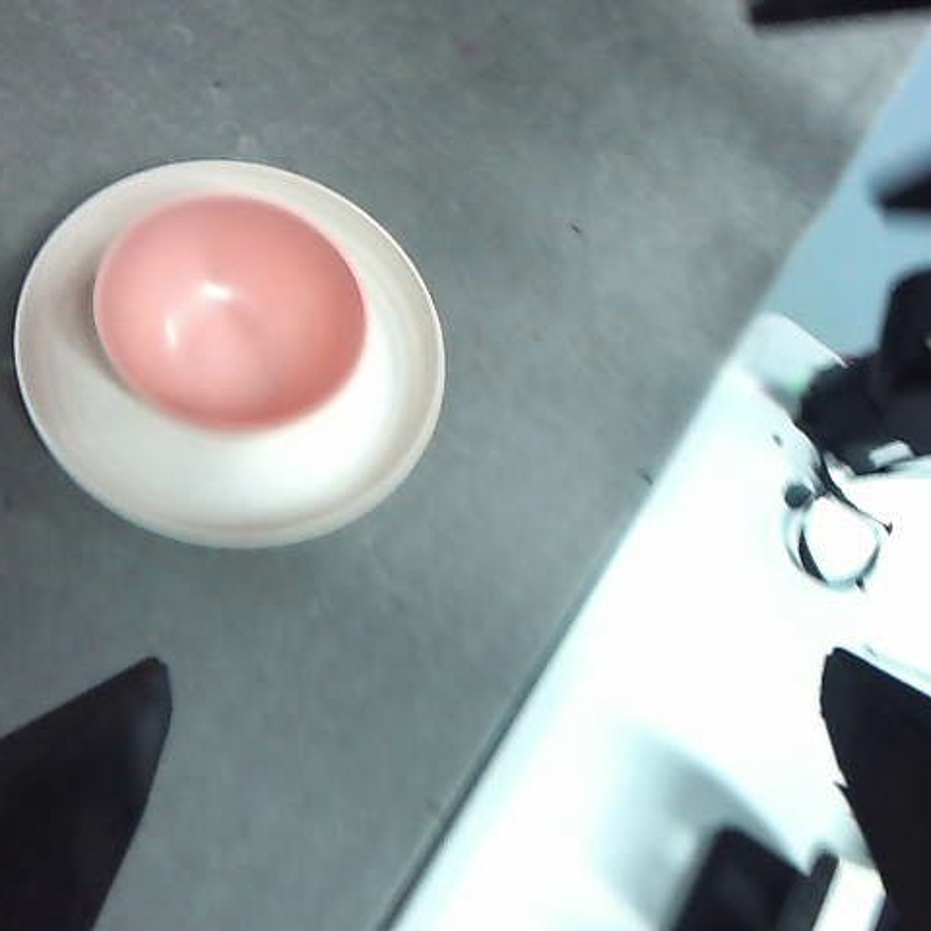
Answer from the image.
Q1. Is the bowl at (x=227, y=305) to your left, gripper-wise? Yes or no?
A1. Yes.

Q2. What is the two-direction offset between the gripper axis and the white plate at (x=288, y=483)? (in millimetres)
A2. 109 mm left and 94 mm down.

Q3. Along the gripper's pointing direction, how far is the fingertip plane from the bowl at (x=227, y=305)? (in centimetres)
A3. Approx. 35.3 cm.

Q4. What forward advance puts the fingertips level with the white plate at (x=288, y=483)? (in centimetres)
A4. Approx. 31.2 cm.

